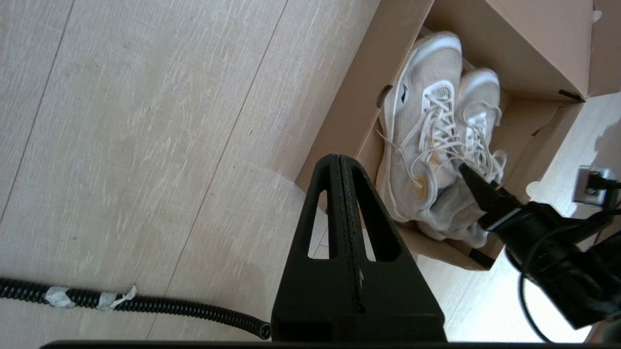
How far should the jaws open to grab the shoe seen at column 417, row 171, in cm? Roughly is fine. Return JSON. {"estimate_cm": 12}
Length of the straight line joining the shoe seen at column 417, row 171 and the shoebox seen at column 550, row 51, in cm? Roughly is fine. Return JSON. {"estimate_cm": 27}
